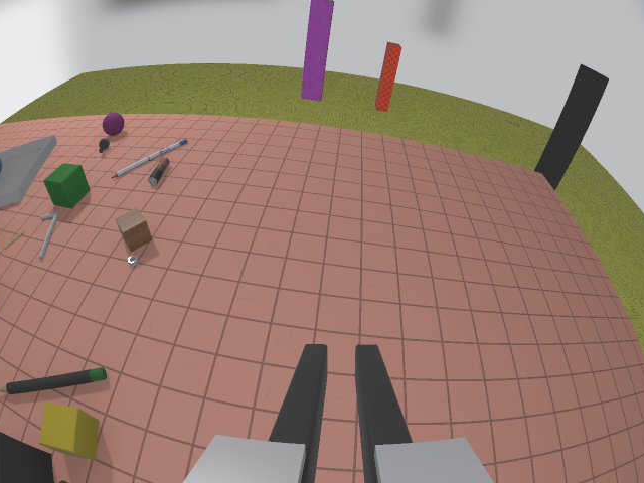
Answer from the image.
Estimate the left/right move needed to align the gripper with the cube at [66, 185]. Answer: 13.5 inches to the left
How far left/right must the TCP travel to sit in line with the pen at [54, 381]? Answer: 8.9 inches to the left
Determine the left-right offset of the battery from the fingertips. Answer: 9.5 inches to the left
